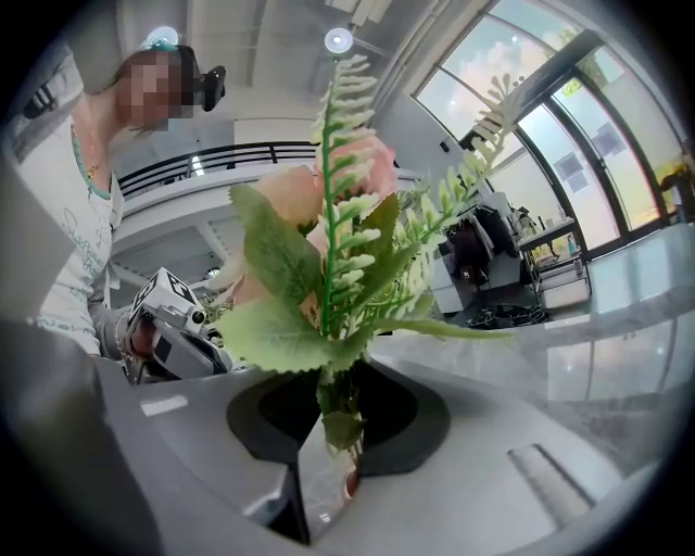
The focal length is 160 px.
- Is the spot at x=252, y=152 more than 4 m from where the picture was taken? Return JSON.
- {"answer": false}
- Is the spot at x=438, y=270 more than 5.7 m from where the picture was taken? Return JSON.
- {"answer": false}
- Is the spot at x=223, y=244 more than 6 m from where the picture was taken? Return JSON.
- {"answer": false}
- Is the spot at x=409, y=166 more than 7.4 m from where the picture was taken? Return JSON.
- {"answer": false}
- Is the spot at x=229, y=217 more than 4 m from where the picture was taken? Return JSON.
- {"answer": false}
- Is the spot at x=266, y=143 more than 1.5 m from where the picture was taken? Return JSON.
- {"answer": true}
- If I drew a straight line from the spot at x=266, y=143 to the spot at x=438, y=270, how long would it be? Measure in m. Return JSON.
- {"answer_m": 3.58}
